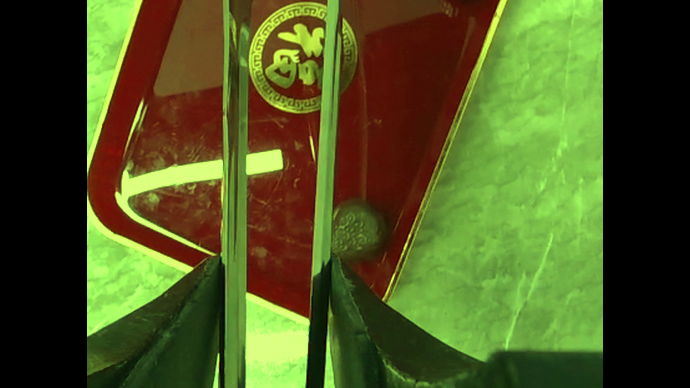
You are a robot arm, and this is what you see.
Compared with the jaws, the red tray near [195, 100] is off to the left.
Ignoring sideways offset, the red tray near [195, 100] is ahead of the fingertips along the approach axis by 0.129 m.
